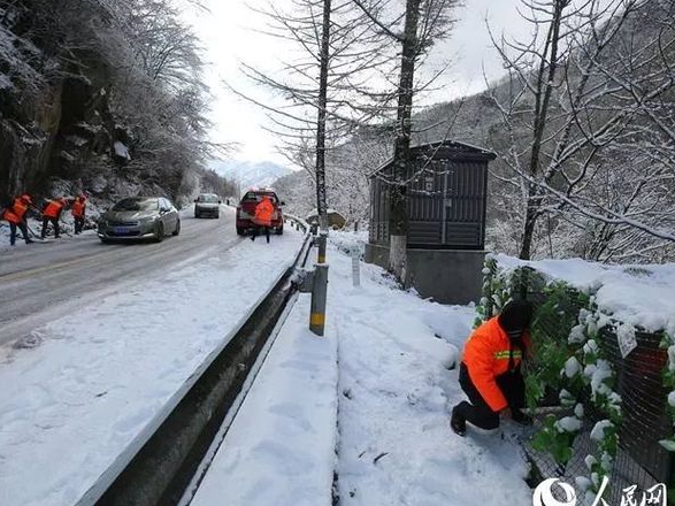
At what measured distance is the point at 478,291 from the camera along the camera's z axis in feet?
49.1

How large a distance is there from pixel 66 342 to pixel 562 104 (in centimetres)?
845

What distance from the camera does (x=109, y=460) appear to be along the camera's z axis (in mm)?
2766

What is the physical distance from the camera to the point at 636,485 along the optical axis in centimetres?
284

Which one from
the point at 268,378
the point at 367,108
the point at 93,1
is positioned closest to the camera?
the point at 268,378

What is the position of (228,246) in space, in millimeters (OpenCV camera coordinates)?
(-3675, -216, 14819)

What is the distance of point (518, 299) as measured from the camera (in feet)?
13.5

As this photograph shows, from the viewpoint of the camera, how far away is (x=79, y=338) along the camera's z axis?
16.5ft

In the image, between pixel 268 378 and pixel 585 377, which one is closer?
pixel 585 377

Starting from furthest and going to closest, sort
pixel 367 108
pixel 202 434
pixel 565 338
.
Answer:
pixel 367 108
pixel 565 338
pixel 202 434

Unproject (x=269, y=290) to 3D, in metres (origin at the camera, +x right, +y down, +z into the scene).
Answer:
(-0.75, 0.41, 4.91)

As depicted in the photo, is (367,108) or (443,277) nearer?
(367,108)

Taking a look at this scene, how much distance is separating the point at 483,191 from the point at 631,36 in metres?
8.87

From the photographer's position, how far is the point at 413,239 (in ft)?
49.9

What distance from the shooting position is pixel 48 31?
16.1 m

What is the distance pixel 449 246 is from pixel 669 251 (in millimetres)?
5891

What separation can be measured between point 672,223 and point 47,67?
2035 centimetres

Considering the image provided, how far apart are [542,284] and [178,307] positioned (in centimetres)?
489

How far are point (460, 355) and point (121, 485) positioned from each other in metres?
4.92

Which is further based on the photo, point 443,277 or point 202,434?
point 443,277

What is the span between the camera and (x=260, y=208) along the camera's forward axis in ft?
54.5

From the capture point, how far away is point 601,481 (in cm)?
276

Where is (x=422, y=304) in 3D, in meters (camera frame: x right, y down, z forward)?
(1.65, 1.00, 9.00)
